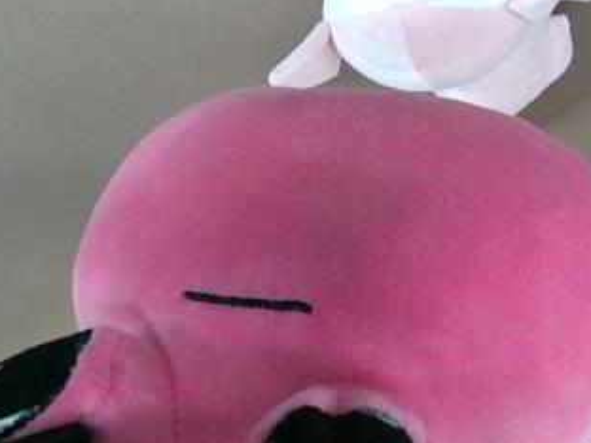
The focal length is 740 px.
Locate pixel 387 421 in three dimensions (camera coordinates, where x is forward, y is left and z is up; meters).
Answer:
(0.160, -0.020, -0.044)

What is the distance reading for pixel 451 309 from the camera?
6.75 inches

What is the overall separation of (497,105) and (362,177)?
0.273 meters

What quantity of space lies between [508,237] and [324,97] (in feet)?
0.242

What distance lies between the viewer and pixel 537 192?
0.187 meters

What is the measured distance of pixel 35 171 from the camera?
0.748 meters

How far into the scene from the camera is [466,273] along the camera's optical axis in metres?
0.174

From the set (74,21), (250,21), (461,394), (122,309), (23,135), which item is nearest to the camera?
(461,394)

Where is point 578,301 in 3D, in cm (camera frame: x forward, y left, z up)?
(17.3, -6.9, -2.0)

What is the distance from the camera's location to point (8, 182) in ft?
2.544

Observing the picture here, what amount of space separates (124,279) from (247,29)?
0.414 metres

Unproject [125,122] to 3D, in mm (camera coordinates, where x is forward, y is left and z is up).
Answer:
(669, 149, 87)

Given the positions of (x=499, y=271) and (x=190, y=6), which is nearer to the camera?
(x=499, y=271)

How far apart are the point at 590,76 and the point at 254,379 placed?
14.70 inches

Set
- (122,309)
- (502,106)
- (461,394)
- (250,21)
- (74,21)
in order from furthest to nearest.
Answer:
(74,21)
(250,21)
(502,106)
(122,309)
(461,394)

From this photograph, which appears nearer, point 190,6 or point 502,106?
point 502,106

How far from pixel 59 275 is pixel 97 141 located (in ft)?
0.568

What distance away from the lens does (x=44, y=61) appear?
2.266ft

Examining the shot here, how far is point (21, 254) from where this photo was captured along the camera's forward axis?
0.807 meters

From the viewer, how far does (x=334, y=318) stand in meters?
0.174

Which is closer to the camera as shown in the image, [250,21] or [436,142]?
[436,142]

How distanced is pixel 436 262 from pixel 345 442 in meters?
0.049

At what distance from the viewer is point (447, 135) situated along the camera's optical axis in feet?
0.656
